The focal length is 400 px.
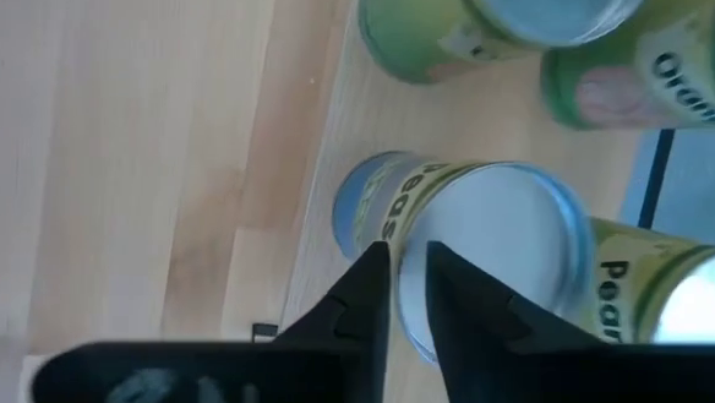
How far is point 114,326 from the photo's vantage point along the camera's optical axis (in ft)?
1.064

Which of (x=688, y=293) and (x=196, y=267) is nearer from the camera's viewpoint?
(x=688, y=293)

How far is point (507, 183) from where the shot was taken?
11.7 cm

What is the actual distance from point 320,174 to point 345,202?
2.5 cm

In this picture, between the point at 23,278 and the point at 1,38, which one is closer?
the point at 1,38

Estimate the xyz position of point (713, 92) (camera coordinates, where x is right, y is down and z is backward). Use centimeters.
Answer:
(13.4, -4.1, -14.6)

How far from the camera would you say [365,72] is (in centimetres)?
19.8

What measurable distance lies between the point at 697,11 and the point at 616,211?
13.6 cm

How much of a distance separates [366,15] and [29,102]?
0.262 meters

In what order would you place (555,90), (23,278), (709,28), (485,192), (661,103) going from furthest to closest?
(23,278) > (555,90) > (661,103) > (709,28) > (485,192)

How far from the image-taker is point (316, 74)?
0.335 metres

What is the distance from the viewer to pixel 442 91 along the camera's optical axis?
210 millimetres

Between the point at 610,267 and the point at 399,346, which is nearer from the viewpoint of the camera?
the point at 610,267

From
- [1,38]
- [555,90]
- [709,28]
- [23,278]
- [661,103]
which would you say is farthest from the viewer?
[23,278]

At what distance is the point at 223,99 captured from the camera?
12.59 inches

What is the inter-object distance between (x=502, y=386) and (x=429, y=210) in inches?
2.27

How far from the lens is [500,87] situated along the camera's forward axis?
219 mm

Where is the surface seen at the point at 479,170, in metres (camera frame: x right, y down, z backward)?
(0.035, -0.009, -0.113)

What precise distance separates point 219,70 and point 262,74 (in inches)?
1.31

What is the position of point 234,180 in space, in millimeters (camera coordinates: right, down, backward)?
(-103, -18, -332)

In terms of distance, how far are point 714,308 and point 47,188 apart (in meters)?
0.402

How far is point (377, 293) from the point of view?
76mm

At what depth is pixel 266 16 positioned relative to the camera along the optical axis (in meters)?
0.318
